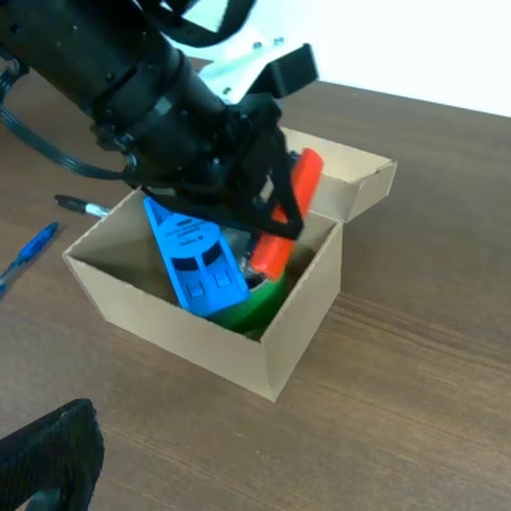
Measured from the fingertips, the blue case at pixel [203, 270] is 299 mm away.
